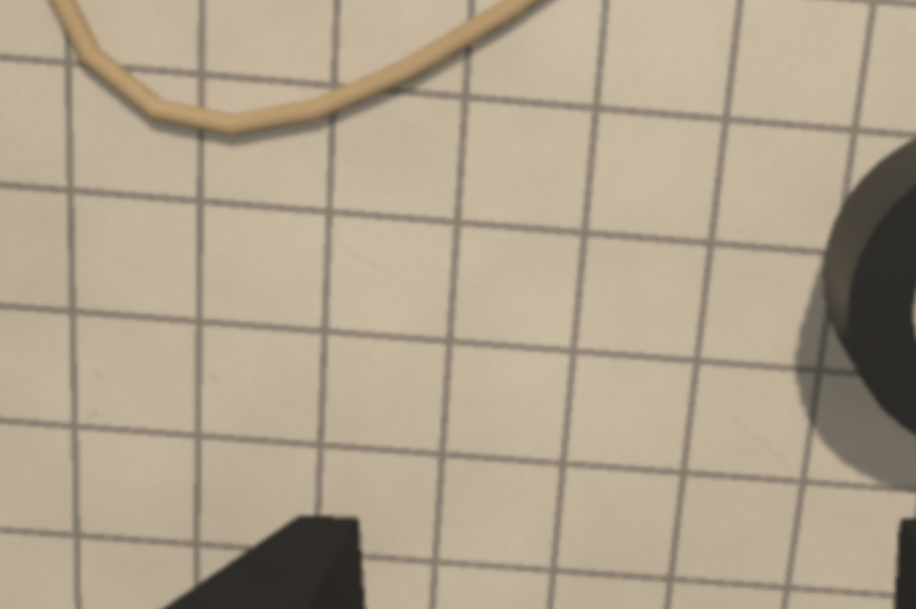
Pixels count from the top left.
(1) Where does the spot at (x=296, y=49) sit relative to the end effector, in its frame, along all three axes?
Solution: Reaching the spot at (x=296, y=49) means the fingers travel 5.6 cm to the left, 4.1 cm up and 8.8 cm forward.
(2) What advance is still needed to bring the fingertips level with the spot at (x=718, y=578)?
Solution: Depth-wise, along the approach, the spot at (x=718, y=578) lies in front of the fingers by 9.0 cm.
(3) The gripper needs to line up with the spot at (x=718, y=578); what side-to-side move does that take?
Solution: The arm's lateral step to align the jaws with the spot at (x=718, y=578) is 1.8 cm to the right.
